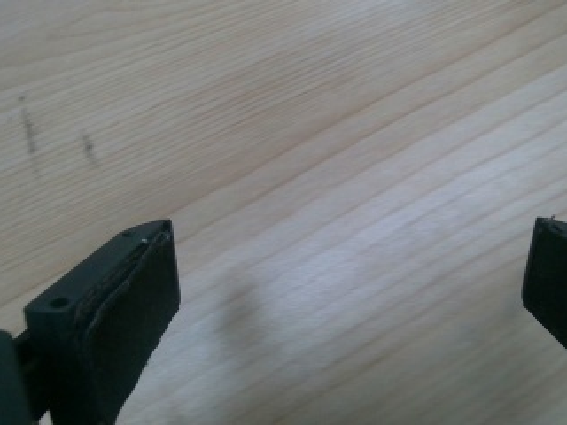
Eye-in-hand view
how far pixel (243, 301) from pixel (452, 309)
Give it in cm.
Around 6.3 centimetres, point to point.
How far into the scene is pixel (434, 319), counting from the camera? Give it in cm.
Roughly 11.0 centimetres.
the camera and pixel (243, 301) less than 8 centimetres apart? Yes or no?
no
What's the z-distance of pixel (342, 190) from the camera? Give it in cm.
I'd estimate 12.9 centimetres.
